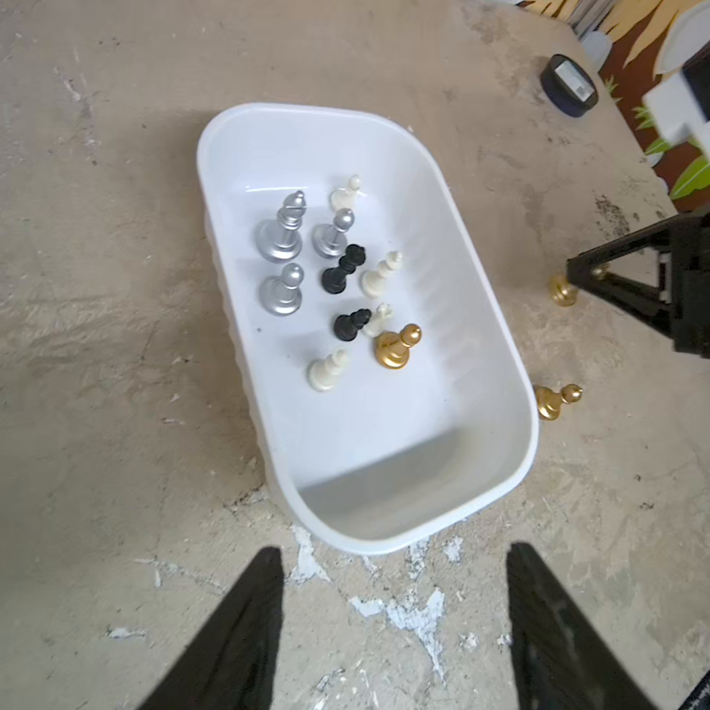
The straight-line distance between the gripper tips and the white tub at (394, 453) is 20 centimetres.
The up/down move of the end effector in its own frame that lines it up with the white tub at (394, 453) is 12 centimetres down.
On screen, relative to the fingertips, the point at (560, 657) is lower.
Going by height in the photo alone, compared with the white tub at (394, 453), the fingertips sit lower.
